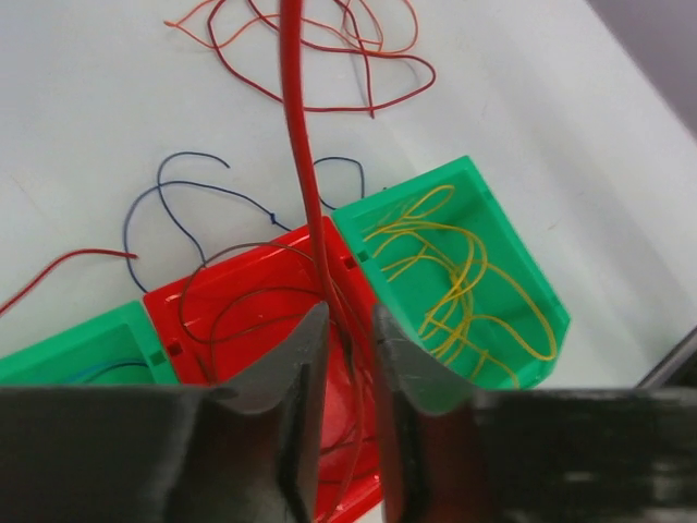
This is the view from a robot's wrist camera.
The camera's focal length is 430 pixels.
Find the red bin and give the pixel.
(229, 294)
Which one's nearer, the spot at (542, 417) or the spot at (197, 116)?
The spot at (542, 417).
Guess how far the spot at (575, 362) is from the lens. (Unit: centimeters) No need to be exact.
38 centimeters.
